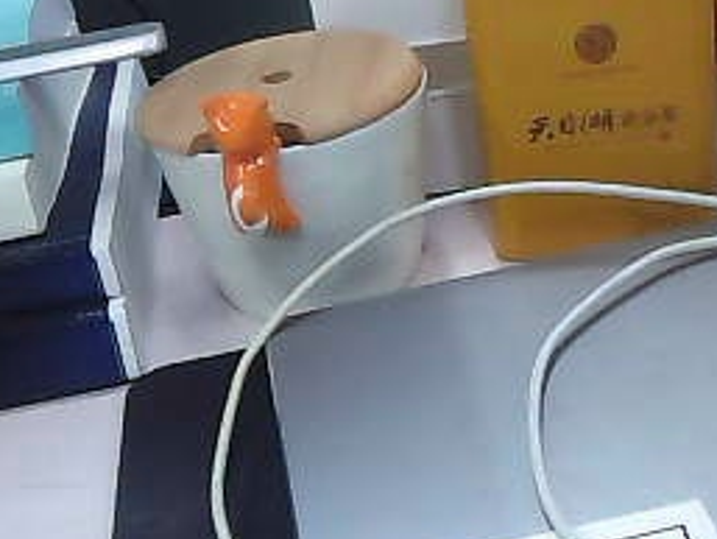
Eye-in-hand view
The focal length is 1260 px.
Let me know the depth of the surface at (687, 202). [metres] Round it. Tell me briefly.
0.44 m or so.
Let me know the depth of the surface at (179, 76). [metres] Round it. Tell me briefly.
0.48 m or so.
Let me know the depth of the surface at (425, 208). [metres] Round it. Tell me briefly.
0.45 m or so.
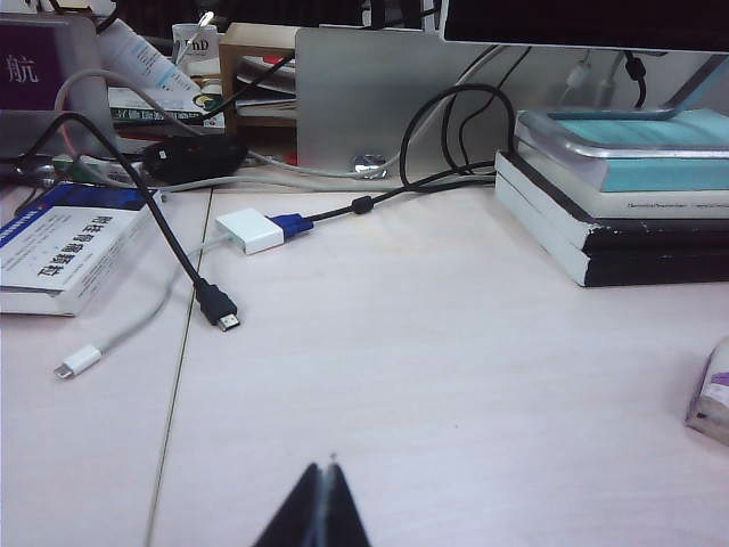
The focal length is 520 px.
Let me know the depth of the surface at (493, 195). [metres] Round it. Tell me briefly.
0.60 m or so.
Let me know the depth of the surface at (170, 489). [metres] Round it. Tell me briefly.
0.26 m or so.
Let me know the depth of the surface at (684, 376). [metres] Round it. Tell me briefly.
0.35 m or so.
